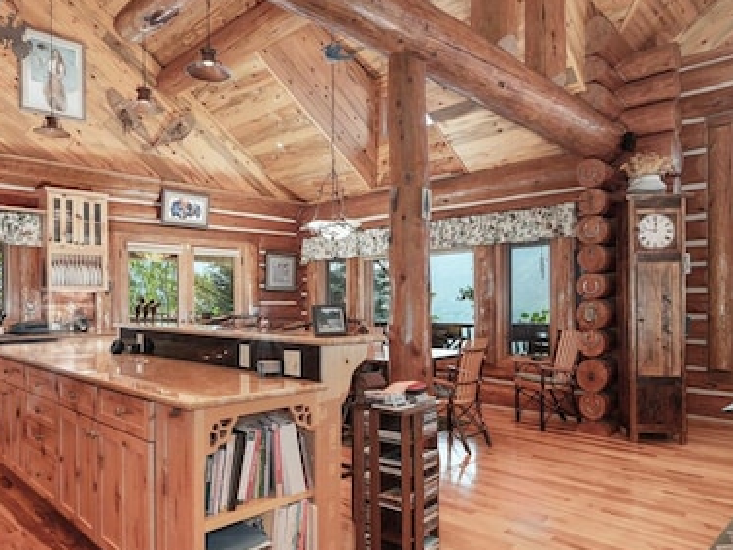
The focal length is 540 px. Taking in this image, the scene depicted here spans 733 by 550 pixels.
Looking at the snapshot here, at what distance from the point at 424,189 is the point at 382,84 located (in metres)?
4.43

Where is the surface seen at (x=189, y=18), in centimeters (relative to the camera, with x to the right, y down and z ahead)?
(-196, -281, 609)

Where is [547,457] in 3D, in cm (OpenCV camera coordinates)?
(149, 152, 445)

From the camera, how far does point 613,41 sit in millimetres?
5579

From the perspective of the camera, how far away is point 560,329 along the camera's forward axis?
6.22 meters

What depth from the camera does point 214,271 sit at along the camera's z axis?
26.1 feet

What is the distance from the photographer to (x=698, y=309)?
18.1 ft

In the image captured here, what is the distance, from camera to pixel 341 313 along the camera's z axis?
9.26 ft

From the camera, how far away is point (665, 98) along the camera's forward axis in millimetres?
5523

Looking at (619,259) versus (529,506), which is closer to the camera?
(529,506)

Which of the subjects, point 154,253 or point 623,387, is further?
point 154,253

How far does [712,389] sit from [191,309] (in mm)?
6285

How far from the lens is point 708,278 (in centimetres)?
549

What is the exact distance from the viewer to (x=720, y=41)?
548 cm

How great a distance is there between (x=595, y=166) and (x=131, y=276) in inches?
222

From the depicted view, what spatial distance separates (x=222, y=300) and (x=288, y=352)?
5674mm

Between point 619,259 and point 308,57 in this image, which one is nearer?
point 619,259

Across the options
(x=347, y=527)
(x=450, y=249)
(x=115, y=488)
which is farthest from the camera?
(x=450, y=249)

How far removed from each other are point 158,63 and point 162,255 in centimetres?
242

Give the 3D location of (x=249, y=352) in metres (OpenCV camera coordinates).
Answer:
(-0.63, 0.42, 2.87)

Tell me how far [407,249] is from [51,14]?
5252 mm

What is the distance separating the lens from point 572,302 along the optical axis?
6165 mm

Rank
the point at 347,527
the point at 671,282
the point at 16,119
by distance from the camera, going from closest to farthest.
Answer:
1. the point at 347,527
2. the point at 671,282
3. the point at 16,119
